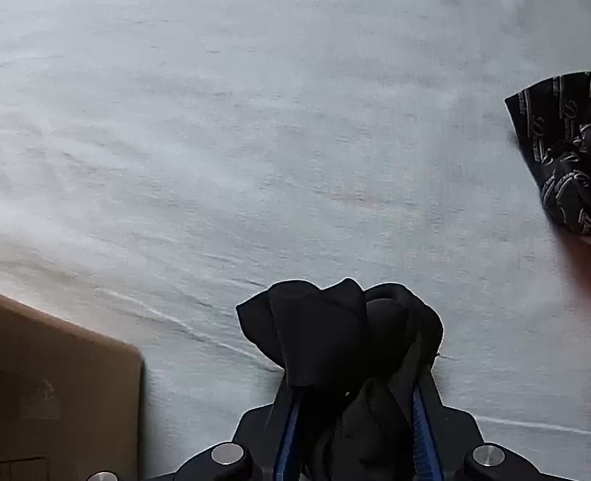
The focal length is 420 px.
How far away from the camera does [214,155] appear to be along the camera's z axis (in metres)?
0.167

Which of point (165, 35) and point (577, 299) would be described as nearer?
point (577, 299)

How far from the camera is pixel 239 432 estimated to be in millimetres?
87

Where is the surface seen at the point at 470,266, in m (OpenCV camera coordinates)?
(0.062, 0.009, 0.140)

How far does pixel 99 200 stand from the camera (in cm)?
16.4

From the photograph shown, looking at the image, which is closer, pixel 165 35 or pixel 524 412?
pixel 524 412

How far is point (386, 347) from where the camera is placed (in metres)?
0.107

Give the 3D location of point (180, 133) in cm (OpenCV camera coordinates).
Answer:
(-5.0, -4.6, 17.3)

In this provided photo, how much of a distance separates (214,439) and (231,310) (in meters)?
0.044

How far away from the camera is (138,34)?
0.670 feet

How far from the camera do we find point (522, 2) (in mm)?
195

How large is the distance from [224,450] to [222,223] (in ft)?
0.303

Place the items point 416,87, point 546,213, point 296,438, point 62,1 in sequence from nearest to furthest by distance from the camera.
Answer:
point 296,438, point 546,213, point 416,87, point 62,1

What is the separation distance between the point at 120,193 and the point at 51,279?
0.150ft

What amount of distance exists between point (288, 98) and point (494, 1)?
14.0 cm

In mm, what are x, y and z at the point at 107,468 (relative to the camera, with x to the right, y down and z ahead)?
(-59, 66, 105)

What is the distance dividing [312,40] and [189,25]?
7.0 centimetres

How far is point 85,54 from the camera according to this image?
0.668 feet

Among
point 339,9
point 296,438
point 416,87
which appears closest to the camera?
point 296,438

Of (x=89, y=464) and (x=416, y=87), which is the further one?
(x=416, y=87)

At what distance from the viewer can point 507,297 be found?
0.442ft

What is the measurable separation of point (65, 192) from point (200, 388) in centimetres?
10.6

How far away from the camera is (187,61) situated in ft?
0.625
